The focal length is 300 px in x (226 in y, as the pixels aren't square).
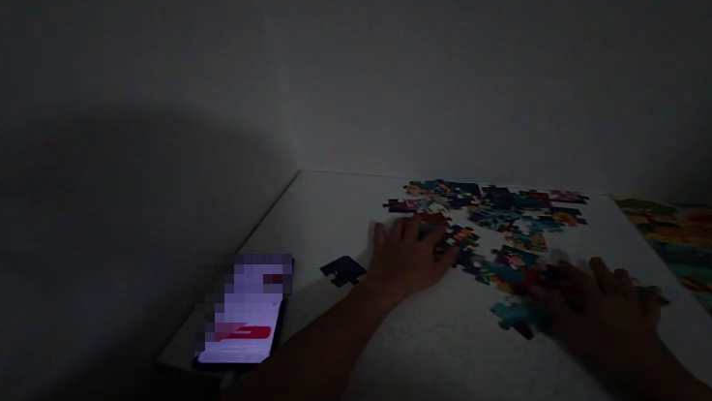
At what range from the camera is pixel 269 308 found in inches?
13.28

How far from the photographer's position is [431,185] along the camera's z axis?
0.57 meters

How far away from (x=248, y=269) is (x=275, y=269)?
0.04 meters

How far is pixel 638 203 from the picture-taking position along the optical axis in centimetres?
53.1

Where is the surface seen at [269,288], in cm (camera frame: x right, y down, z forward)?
(-11.7, 15.6, 39.9)

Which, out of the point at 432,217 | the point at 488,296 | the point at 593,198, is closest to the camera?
the point at 488,296

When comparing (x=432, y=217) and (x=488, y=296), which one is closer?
(x=488, y=296)

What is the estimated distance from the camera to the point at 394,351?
301 mm

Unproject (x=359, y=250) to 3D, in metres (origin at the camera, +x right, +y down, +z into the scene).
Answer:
(0.005, 0.094, 0.429)

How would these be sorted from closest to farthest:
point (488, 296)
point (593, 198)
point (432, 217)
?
point (488, 296) < point (432, 217) < point (593, 198)

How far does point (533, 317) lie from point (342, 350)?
0.22 meters

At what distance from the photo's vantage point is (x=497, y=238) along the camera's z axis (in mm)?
448

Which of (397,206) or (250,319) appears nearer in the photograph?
(250,319)

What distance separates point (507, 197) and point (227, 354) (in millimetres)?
509

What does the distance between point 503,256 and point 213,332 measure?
38.5cm

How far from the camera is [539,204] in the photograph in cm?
52.3

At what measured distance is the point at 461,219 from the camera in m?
0.49

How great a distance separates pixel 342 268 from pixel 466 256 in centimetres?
17.2

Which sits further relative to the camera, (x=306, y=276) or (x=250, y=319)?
(x=306, y=276)

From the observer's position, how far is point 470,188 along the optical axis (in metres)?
0.57

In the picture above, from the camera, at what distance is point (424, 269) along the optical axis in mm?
363

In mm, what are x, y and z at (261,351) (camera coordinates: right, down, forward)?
(-95, 200, 297)

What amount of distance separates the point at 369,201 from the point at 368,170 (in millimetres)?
106
